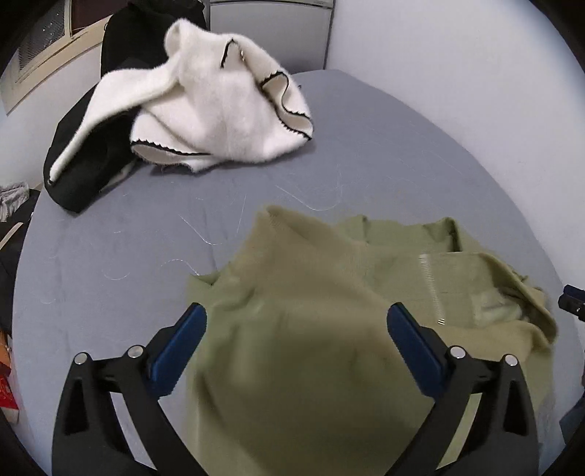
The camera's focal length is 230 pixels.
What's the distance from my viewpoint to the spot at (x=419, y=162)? 38.3 cm
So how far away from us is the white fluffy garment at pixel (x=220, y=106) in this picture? 24.5 cm
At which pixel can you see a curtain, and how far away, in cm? I'd need a view that shows the curtain, and this one doesn't.
